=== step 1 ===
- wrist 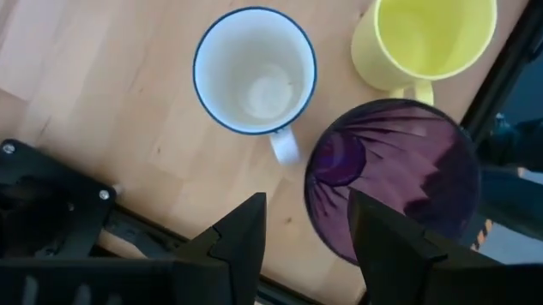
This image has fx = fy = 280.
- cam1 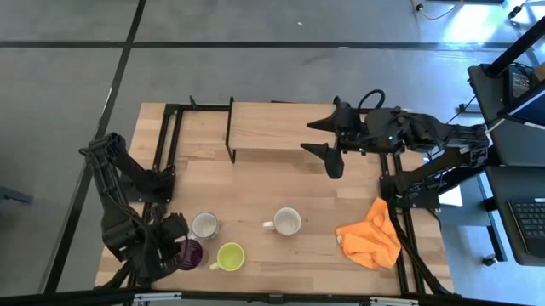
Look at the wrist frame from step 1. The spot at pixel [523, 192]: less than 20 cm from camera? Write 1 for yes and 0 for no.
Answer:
0
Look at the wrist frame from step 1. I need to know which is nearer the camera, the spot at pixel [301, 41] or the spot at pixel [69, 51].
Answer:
spot at pixel [301, 41]
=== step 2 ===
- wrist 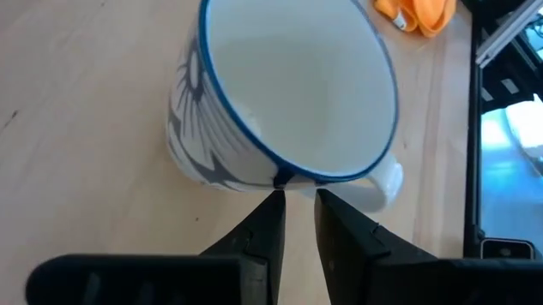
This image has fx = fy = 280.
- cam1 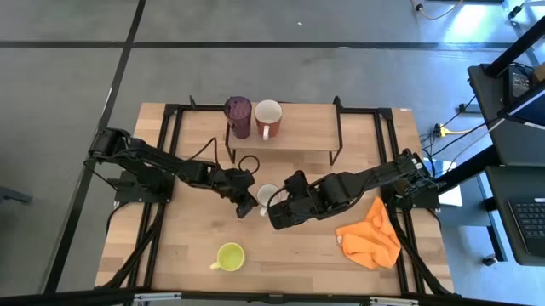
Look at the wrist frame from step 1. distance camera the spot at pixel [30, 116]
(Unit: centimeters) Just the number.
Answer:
30.7
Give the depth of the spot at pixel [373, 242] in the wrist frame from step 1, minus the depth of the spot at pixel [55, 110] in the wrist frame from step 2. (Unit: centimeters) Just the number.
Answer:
-7.1
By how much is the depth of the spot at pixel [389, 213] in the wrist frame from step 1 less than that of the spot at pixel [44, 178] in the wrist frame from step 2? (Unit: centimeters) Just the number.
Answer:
5.6
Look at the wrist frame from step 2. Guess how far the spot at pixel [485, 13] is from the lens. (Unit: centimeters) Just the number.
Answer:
47.0
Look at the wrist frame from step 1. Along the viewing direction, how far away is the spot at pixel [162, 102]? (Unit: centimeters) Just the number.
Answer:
29.9
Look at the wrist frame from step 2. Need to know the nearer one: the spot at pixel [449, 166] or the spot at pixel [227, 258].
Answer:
spot at pixel [227, 258]
